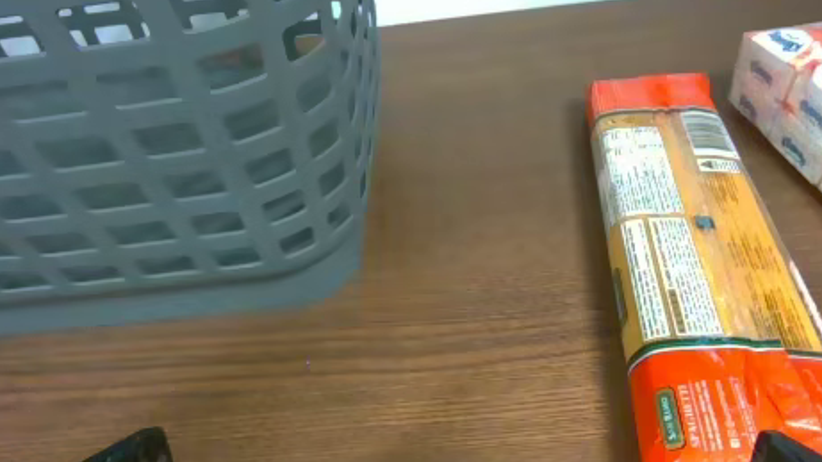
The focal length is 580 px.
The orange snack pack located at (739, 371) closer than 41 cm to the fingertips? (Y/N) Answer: Y
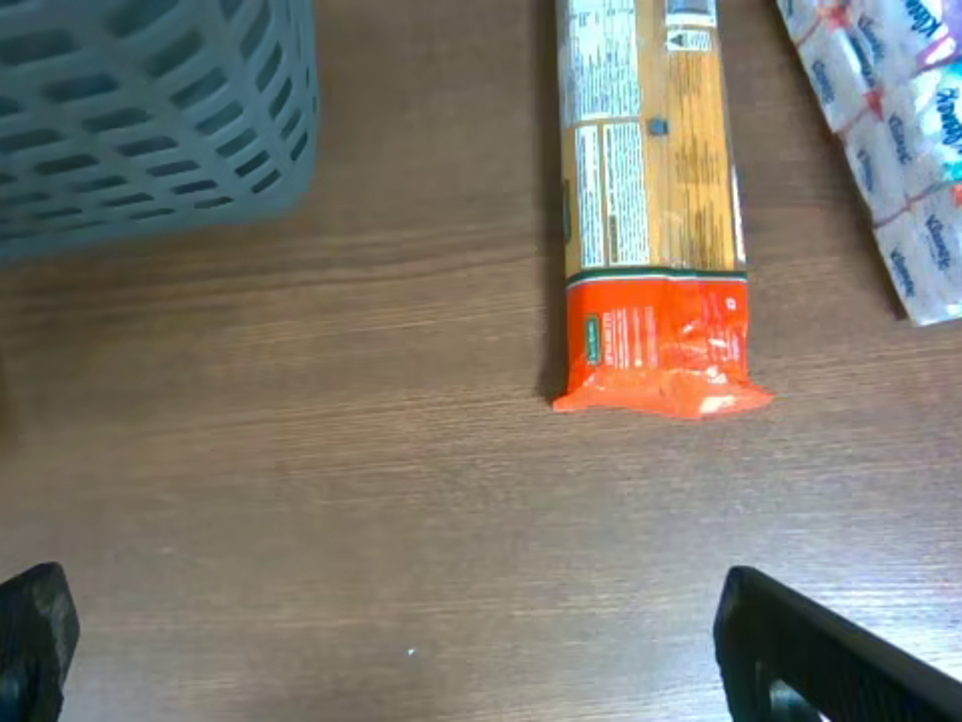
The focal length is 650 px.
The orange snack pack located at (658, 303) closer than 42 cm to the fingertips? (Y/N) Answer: Y
